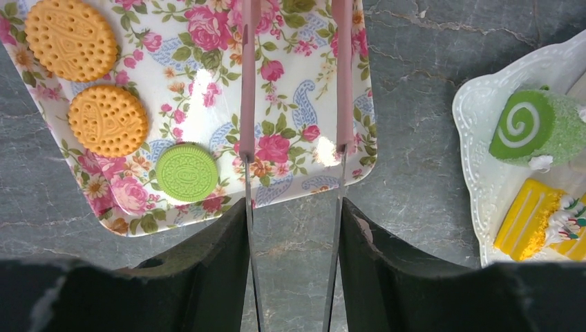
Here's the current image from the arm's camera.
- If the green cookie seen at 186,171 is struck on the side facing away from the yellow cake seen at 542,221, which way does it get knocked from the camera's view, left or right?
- right
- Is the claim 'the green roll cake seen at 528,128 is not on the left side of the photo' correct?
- yes
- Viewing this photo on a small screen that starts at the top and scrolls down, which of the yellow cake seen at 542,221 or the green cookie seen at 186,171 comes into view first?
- the green cookie
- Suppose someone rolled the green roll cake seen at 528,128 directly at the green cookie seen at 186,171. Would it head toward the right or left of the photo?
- left
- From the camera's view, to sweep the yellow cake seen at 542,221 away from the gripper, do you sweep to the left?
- no
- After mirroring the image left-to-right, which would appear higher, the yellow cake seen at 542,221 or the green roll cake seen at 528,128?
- the green roll cake
